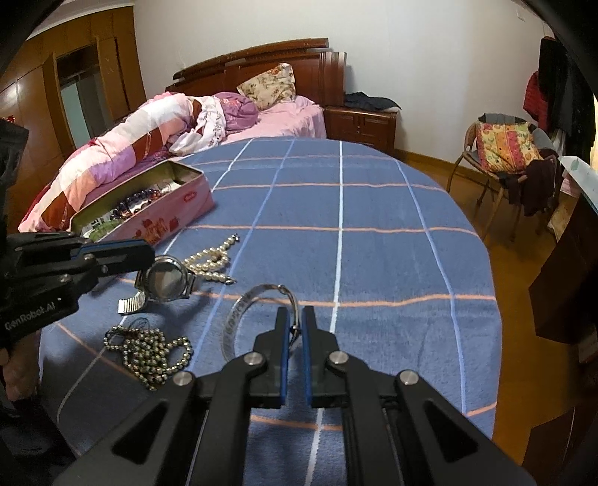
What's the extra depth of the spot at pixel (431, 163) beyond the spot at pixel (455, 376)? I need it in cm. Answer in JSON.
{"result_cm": 155.1}
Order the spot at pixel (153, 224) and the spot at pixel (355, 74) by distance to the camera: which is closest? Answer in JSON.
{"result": "spot at pixel (153, 224)"}
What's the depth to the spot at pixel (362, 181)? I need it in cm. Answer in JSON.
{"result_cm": 28.3}
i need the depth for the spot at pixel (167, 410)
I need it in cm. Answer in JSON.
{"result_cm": 4.9}
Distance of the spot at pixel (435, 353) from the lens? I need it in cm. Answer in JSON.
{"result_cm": 11.7}
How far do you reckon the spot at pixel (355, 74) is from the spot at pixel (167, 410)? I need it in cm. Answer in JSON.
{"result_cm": 211.0}
